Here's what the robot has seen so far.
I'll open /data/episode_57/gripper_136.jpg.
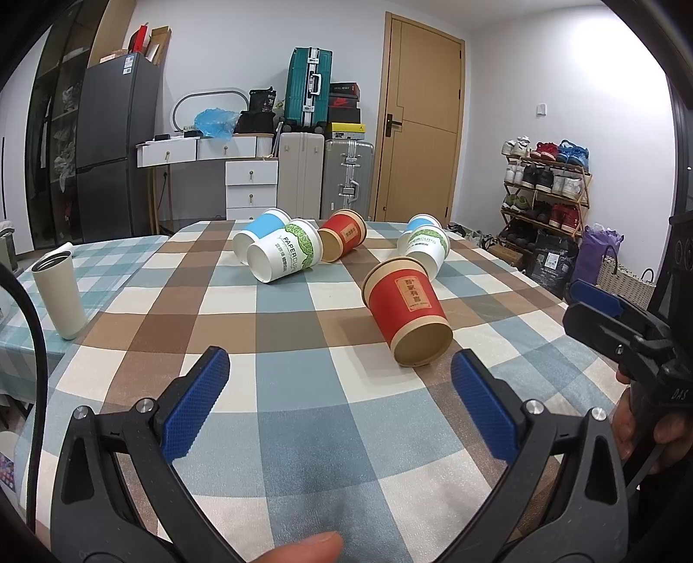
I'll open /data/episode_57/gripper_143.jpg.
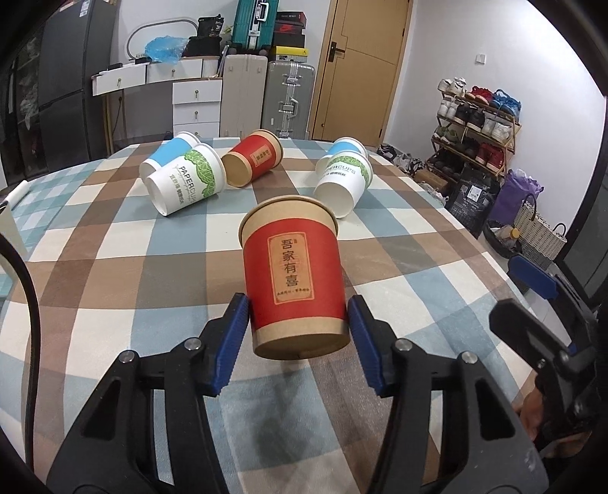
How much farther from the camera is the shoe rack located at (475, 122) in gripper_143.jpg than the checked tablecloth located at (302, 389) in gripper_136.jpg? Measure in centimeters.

97 centimetres

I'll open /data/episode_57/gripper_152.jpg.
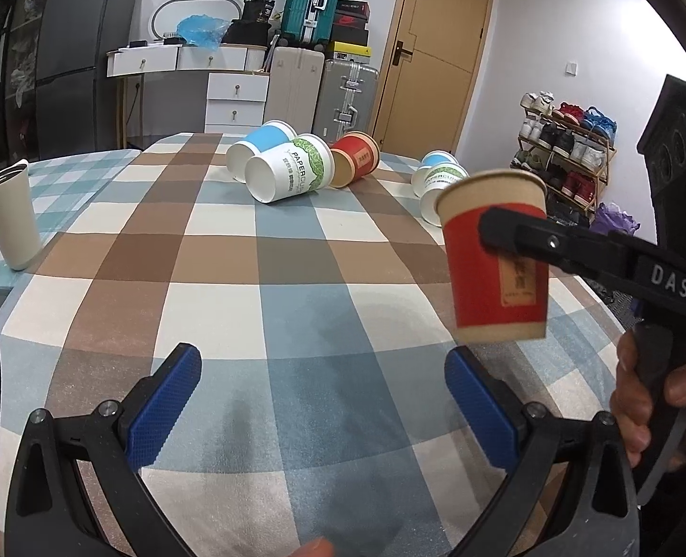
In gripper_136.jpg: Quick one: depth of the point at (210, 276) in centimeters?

Approximately 34 centimetres

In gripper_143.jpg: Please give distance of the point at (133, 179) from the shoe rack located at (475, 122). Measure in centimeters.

Approximately 193 centimetres

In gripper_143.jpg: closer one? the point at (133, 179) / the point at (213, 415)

The point at (213, 415)

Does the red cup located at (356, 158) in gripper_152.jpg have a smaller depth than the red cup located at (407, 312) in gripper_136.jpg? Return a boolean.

False

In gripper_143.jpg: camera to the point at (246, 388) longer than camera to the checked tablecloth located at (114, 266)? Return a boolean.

False

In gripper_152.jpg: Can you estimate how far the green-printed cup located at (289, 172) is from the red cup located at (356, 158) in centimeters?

Approximately 12 centimetres

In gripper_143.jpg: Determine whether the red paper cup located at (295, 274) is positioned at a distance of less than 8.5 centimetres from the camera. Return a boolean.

False

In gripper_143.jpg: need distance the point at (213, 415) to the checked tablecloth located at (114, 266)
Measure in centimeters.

Approximately 17 centimetres

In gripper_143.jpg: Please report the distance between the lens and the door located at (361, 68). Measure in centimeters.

Approximately 191 centimetres

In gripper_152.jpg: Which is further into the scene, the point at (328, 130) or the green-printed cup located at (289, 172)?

The point at (328, 130)

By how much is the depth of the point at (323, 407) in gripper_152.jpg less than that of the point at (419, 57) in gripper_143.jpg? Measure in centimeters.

158 centimetres

